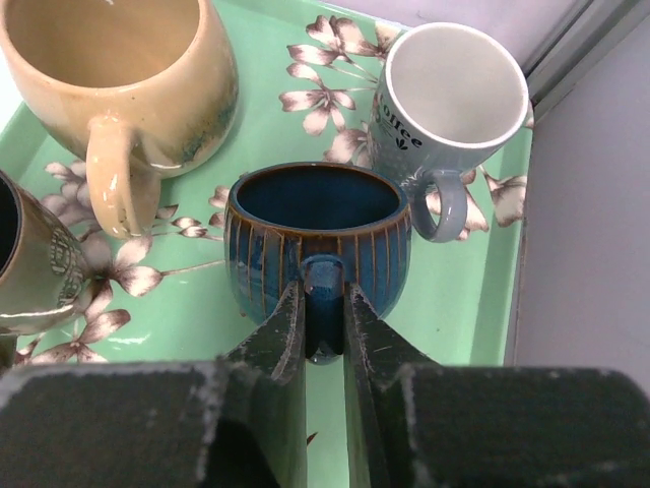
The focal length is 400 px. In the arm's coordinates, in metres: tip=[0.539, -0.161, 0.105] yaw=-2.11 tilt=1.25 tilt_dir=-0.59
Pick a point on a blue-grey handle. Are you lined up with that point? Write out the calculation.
Blue-grey handle: pixel (448, 182)
Spot straight below the gripper: (326, 291)
Offset right in the picture ~ 0.059 m
Offset up in the picture ~ 0.057 m
Picture right, in the arm's axes = (cos(yaw), sin(yaw)) = (cos(-2.11), sin(-2.11)) = (-0.513, -0.858)
Picture up, in the arm's axes = (-sin(yaw), cos(yaw)) = (0.858, -0.513)
Move = offset right * picture right + offset up * picture up = 0.059 * (-0.513, -0.858) + 0.057 * (0.858, -0.513) = (0.019, -0.080) m
Target = tip + move = (0.539, -0.161) + (0.019, -0.080) = (0.558, -0.241) m
Length of the move = sqrt(0.019**2 + (-0.080)**2) = 0.082 m
Lined up (within 0.02 m)? 0.082 >= 0.02, so no
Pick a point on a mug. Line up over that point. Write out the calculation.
Mug: pixel (132, 85)
Spot straight below the gripper: (326, 291)
Offset right in the picture ~ -0.079 m
Offset up in the picture ~ 0.078 m
Picture right, in the arm's axes = (cos(yaw), sin(yaw)) = (cos(-2.11), sin(-2.11)) = (-0.513, -0.858)
Picture up, in the arm's axes = (-sin(yaw), cos(yaw)) = (0.858, -0.513)
Move = offset right * picture right + offset up * picture up = -0.079 * (-0.513, -0.858) + 0.078 * (0.858, -0.513) = (0.107, 0.028) m
Target = tip + move = (0.539, -0.161) + (0.107, 0.028) = (0.646, -0.133) m
Length of the move = sqrt(0.107**2 + 0.028**2) = 0.111 m
Lined up to begin with (within 0.02 m)? 0.111 >= 0.02, so no
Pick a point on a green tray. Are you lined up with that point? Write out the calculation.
Green tray: pixel (179, 314)
Spot straight below the gripper: (326, 291)
Offset right in the picture ~ -0.069 m
Offset up in the picture ~ 0.005 m (as if seen from straight overhead; perspective puts the point's pixel below the landing spot)
Picture right, in the arm's axes = (cos(yaw), sin(yaw)) = (cos(-2.11), sin(-2.11)) = (-0.513, -0.858)
Picture up, in the arm's axes = (-sin(yaw), cos(yaw)) = (0.858, -0.513)
Move = offset right * picture right + offset up * picture up = -0.069 * (-0.513, -0.858) + 0.005 * (0.858, -0.513) = (0.040, 0.057) m
Target = tip + move = (0.539, -0.161) + (0.040, 0.057) = (0.579, -0.104) m
Length of the move = sqrt(0.040**2 + 0.057**2) = 0.070 m
Lined up (within 0.02 m)? 0.070 >= 0.02, so no
